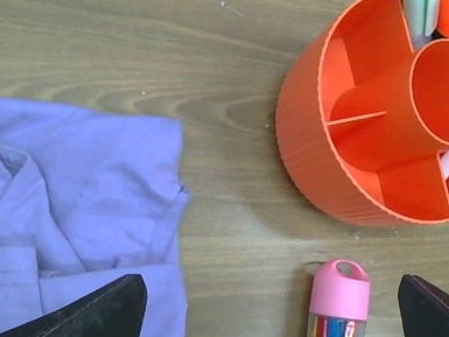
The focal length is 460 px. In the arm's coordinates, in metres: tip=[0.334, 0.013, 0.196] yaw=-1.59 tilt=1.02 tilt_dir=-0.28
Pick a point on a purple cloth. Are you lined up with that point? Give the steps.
Purple cloth: at (47, 201)
Where the gripper would land if lowered straight down: (180, 277)
Offset right in the picture: about -0.081 m
Offset up in the picture: about 0.043 m
Picture right, in the arm's axes = (cos(yaw), sin(yaw)) = (cos(-1.59), sin(-1.59)) = (-0.019, -1.000)
Picture up, in the arm's axes = (-sin(yaw), cos(yaw)) = (1.000, -0.019)
Move = offset right * picture right + offset up * picture up = -0.081 * (-0.019, -1.000) + 0.043 * (1.000, -0.019) = (0.045, 0.080) m
Goal = tip + move = (0.334, 0.013) + (0.045, 0.080) = (0.379, 0.093) m
Length of the move = sqrt(0.045^2 + 0.080^2) = 0.092 m
Lined up (within 0.02 m)? 0.092 >= 0.02, so no
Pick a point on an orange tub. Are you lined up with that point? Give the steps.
Orange tub: at (363, 131)
Where the gripper would land if lowered straight down: (180, 277)
Offset right in the picture: about 0.103 m
Offset up in the picture: about 0.094 m
Picture right, in the arm's axes = (cos(yaw), sin(yaw)) = (cos(-1.59), sin(-1.59)) = (-0.019, -1.000)
Picture up, in the arm's axes = (-sin(yaw), cos(yaw)) = (1.000, -0.019)
Move = offset right * picture right + offset up * picture up = 0.103 * (-0.019, -1.000) + 0.094 * (1.000, -0.019) = (0.092, -0.105) m
Goal = tip + move = (0.334, 0.013) + (0.092, -0.105) = (0.426, -0.092) m
Length of the move = sqrt(0.092^2 + (-0.105)^2) = 0.140 m
Lined up (within 0.02 m)? 0.140 >= 0.02, so no
